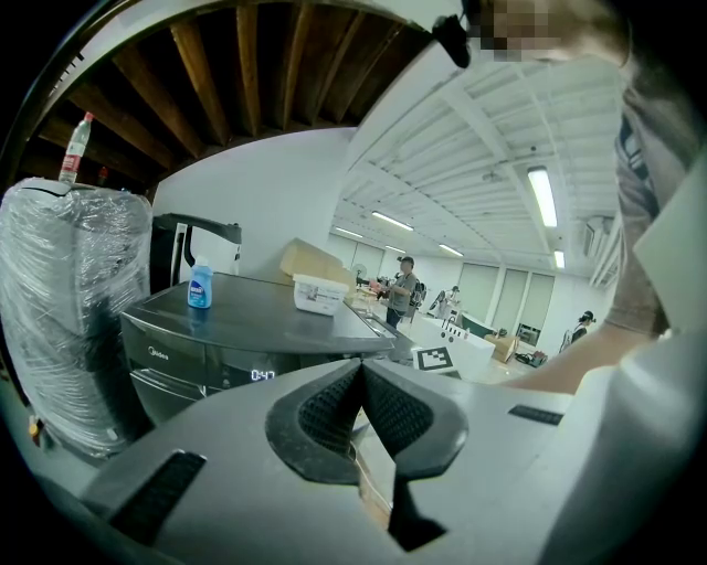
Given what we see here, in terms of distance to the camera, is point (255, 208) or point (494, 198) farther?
point (494, 198)

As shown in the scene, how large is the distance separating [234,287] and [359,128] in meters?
1.795

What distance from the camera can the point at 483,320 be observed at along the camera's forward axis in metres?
4.349

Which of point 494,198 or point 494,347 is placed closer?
point 494,198

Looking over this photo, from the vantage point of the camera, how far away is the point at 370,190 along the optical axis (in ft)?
10.101

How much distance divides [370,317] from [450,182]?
7.389 ft

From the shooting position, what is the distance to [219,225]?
0.867m

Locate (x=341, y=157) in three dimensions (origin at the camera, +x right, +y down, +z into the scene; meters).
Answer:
(-0.159, -1.338, 1.566)

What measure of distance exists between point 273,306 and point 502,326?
5690 millimetres

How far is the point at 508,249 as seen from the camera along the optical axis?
11.378 feet

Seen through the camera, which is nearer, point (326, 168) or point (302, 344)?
point (302, 344)

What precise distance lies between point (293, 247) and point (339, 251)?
4690 millimetres

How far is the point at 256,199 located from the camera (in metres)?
1.273

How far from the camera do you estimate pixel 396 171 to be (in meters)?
2.274

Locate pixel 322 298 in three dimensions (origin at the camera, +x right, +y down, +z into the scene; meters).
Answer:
(-0.099, 0.053, 0.472)

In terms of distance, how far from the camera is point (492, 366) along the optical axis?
2681mm

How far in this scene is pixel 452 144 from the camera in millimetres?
1371

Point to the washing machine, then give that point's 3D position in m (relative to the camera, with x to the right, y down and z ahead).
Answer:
[222,332], at (-0.239, 0.094, 0.243)
